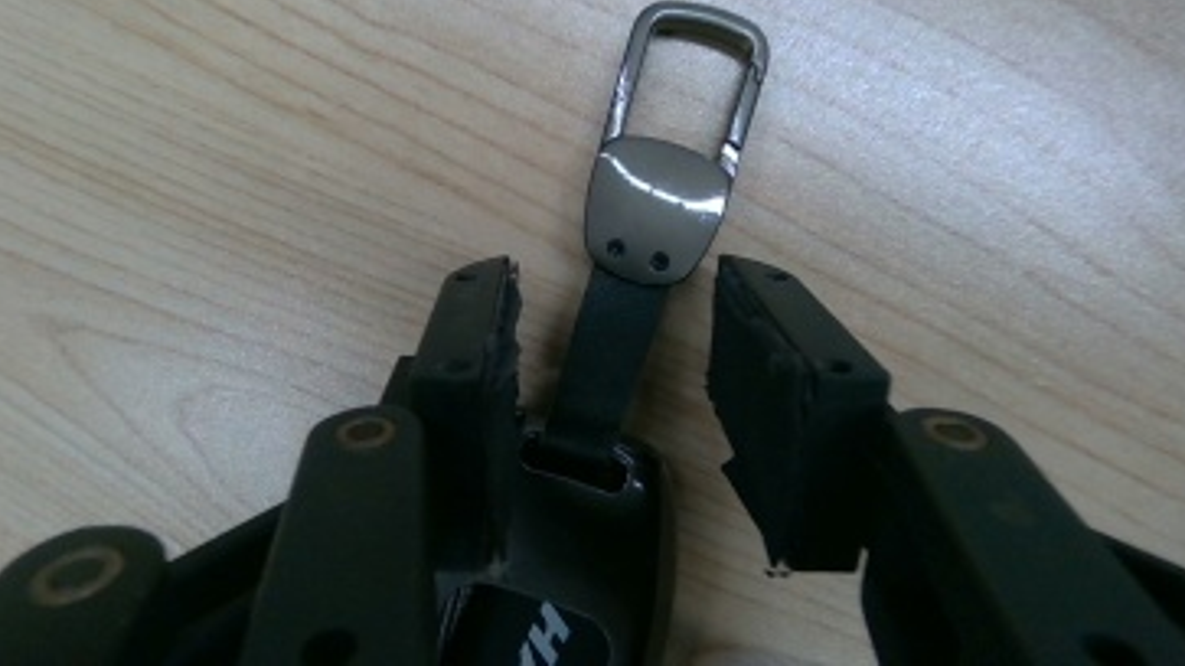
Guess how far the silver metal carabiner clip is from the lens. (Unit: centimetres) Answer in JSON.
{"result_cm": 10.5}
Not the length, the width: how wide is the dark strap in centimetres? Answer in JSON.
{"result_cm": 1.0}
Estimate the actual length of the dark strap. (Unit: centimetres) Answer in JSON.
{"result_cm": 2.4}
How wide is the silver metal carabiner clip, so I know how far to open the claw in centimetres? Answer in JSON.
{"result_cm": 2.2}
Can you estimate how far the silver metal carabiner clip near (657, 184) is from the dark strap near (625, 305) in centimetres? Answer in JSON.
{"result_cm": 2.1}
